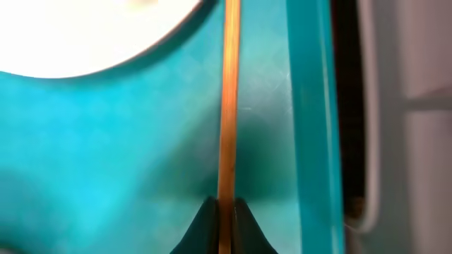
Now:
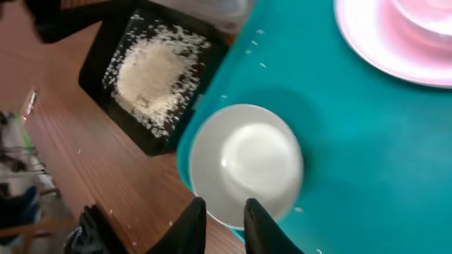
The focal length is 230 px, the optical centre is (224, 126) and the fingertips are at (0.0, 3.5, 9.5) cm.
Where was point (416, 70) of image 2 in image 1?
[75, 51]
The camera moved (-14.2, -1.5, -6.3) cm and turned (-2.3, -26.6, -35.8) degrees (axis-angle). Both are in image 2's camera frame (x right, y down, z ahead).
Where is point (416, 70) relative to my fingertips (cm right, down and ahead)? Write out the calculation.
Match in image 1: (75, 51)
Lens distortion: small
Corrected for the turn = (75, 51) rotated by (2.3, 26.6, 35.8) degrees = (255, 15)
Parallax in x = 255 - 416 = -161 px
Pixels from centre = 255 - 224 = 31 px
Depth = (focal length · move right - pixels from centre · move ahead) / parallax = (230 · (-14.2) - 31 · (-6.3)) / (-161) = (-3266 - (-195.3)) / (-161) = -3070.7 / (-161) = 19.1 cm
Right of the camera ≈ 16.2 cm
Down from the camera ≈ -4.7 cm
Offset = (right, down, depth) - fingertips = (16.2, -4.7, 19.1) - (0.0, 3.5, 9.5) = (16.2, -8.2, 9.6) cm
Between the fingers? no
